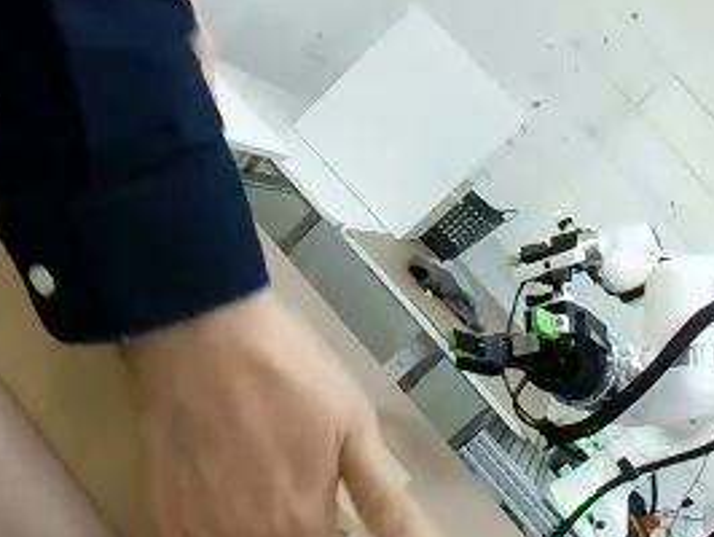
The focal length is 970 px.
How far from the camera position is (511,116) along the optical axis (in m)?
2.225

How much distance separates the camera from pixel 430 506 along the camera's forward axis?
2.872 feet

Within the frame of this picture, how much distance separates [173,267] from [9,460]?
14.6 cm

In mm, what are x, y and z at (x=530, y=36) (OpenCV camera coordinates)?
(599, -808, 3277)

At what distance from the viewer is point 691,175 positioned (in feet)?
10.460

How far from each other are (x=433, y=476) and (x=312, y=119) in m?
1.491

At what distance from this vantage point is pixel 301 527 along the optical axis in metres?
0.413

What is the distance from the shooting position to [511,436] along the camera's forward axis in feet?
6.587

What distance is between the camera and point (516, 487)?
1.857 meters

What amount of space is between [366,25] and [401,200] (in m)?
1.320

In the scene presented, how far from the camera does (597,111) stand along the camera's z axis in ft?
10.633

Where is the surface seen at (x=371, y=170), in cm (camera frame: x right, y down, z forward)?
(3.7, -23.2, 228.5)

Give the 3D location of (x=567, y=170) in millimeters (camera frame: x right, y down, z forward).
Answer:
(716, -344, 3267)

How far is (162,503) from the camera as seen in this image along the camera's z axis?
16.64 inches

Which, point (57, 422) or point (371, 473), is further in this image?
point (57, 422)

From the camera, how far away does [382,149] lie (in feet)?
7.465

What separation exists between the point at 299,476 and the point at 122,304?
0.106 metres

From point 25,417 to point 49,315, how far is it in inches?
4.52

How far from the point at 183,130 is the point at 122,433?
167 mm
